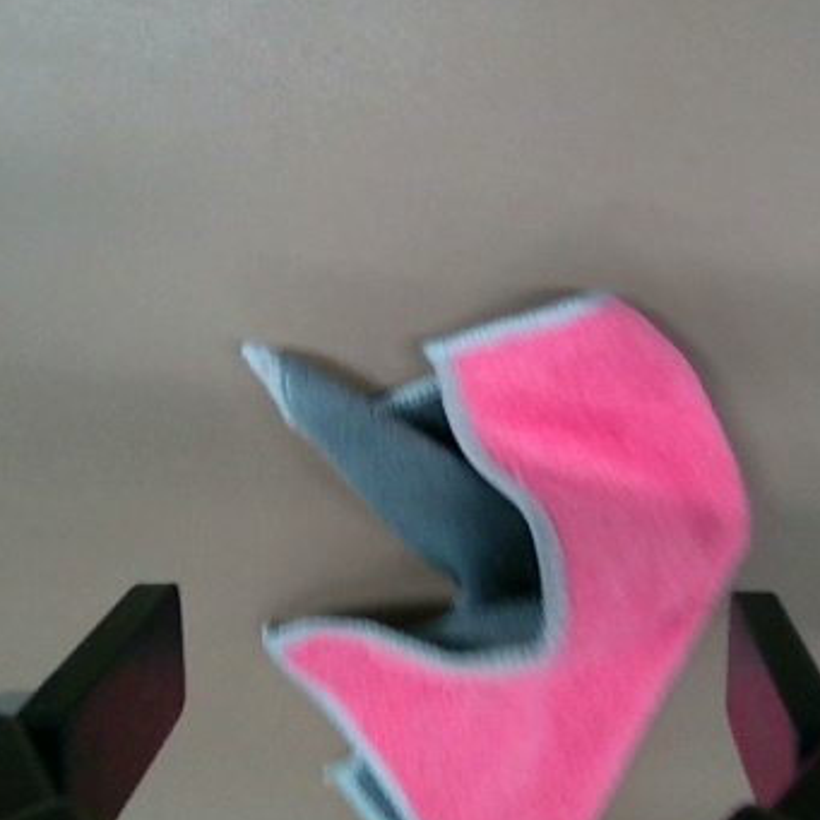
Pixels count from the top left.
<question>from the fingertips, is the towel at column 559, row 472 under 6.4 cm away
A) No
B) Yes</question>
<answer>A)</answer>
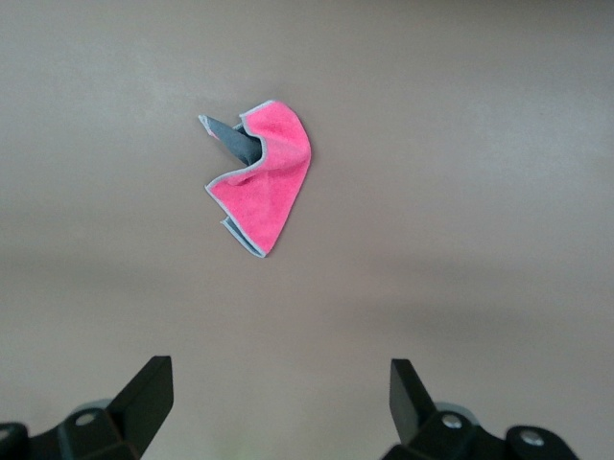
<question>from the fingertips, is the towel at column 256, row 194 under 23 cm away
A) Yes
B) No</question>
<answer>B)</answer>
